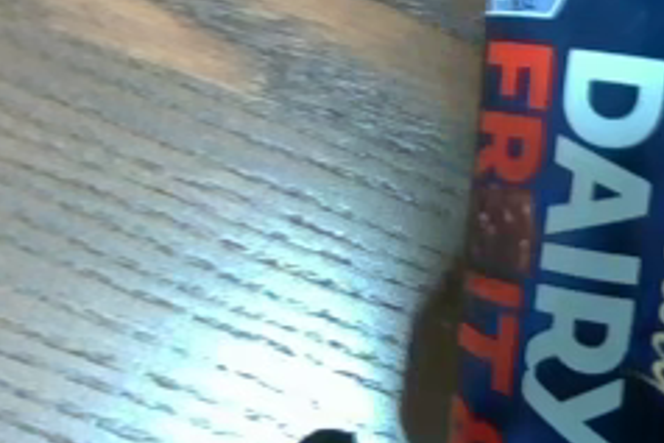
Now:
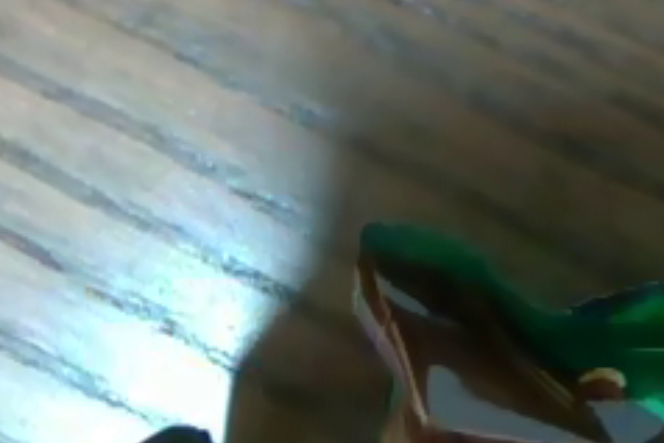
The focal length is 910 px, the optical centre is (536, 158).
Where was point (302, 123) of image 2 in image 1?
out of view
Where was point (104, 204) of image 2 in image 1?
out of view
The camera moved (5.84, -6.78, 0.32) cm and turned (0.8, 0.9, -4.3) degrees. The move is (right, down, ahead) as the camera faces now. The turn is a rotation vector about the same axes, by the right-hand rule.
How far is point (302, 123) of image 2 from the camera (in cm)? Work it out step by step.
In image 1: out of view, so can't triangulate
Depth ≈ 9.9 cm
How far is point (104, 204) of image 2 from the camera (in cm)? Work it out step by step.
In image 1: out of view, so can't triangulate
Depth ≈ 10.0 cm
